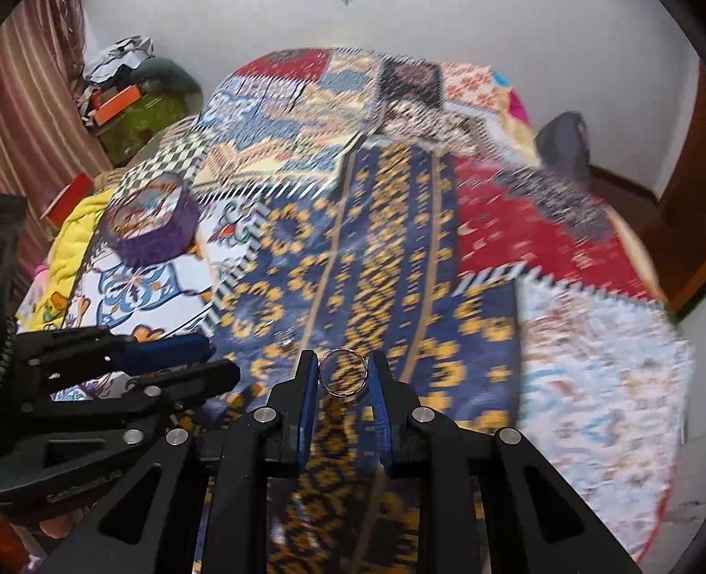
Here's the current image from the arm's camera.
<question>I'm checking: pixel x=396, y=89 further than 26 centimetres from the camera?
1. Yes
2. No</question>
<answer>1</answer>
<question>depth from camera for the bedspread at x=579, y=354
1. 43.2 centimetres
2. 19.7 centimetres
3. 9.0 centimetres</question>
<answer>3</answer>
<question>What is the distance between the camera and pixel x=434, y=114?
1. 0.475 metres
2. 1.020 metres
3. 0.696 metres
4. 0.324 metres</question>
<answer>1</answer>
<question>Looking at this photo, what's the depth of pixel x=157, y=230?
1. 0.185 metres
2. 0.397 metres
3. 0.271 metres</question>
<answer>1</answer>
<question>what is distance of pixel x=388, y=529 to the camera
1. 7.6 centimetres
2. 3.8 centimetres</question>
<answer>1</answer>
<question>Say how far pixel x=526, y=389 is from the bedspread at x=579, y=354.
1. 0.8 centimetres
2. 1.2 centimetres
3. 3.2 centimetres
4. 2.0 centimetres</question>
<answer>3</answer>
